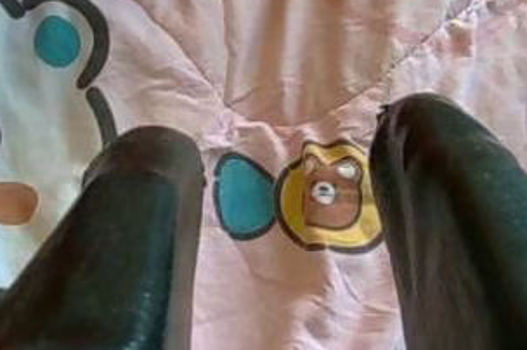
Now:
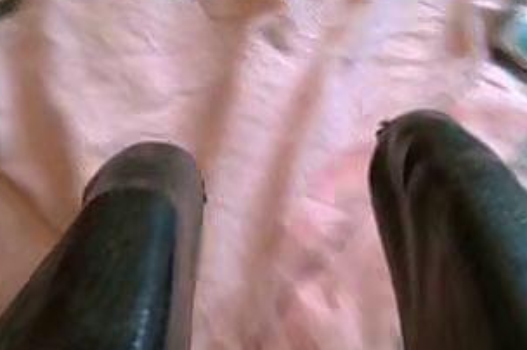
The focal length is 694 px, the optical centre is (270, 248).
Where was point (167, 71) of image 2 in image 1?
[209, 344]
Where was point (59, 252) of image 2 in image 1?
on the gripper
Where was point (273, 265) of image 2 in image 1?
out of view
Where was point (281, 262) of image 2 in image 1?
out of view
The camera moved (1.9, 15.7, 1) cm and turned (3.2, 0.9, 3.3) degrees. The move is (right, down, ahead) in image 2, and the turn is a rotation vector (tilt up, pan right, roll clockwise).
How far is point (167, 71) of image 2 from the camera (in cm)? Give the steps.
Same point in image 1: (209, 344)
Lens distortion: small
With the camera's turn undone = (209, 344) rotated by (-3.2, -0.9, -3.3) degrees = (204, 388)
Disparity in y = 388 - 71 = 317 px
Pixels from centre = 388 - 248 = 140 px
Depth = (focal length * move down - pixels from centre * move ahead) / disparity = (694 * 15.7 - 140 * 1) / 317 = (10895.8 - 140) / 317 = 10755.8 / 317 = 33.9 cm
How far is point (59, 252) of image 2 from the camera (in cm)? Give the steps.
Same point in image 1: it moves with the camera, so can't triangulate
Depth ≈ 7.1 cm
